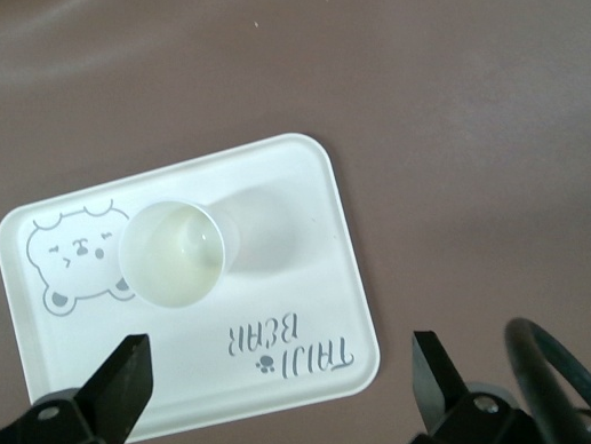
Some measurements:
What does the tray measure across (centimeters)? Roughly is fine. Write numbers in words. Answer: Thirty-two centimetres
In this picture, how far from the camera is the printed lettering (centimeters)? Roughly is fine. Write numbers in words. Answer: Thirty-eight centimetres
